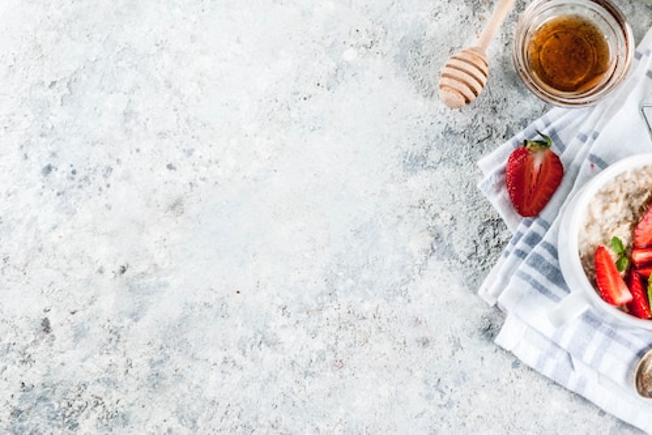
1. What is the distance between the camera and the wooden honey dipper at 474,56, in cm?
79.6 cm.
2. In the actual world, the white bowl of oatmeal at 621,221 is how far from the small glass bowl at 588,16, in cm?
15.4 cm.
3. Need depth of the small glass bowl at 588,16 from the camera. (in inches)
32.6 in.
